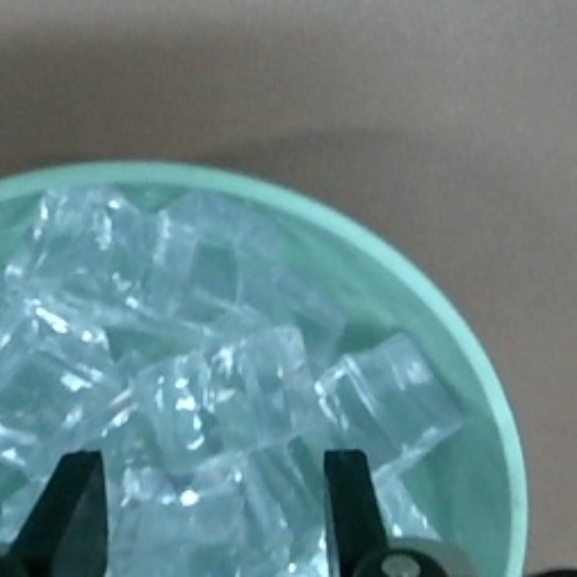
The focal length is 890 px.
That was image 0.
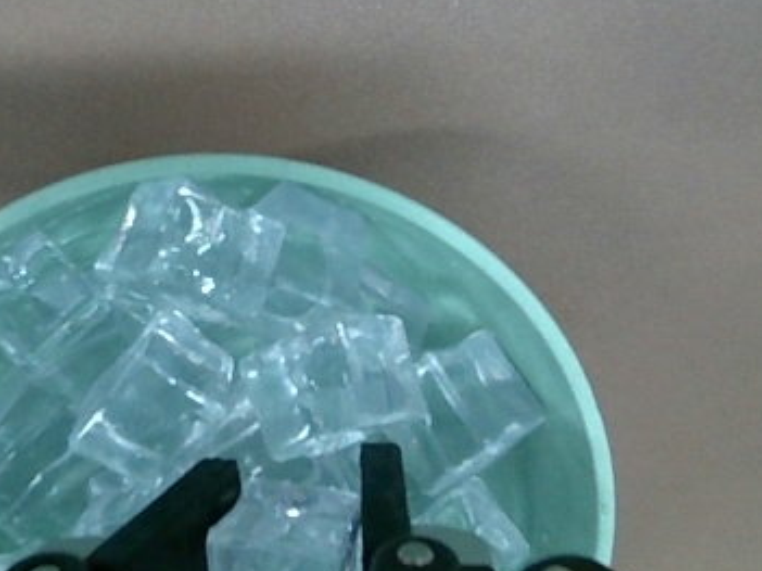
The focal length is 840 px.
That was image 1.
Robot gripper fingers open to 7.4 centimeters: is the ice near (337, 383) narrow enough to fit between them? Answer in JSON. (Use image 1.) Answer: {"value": true}
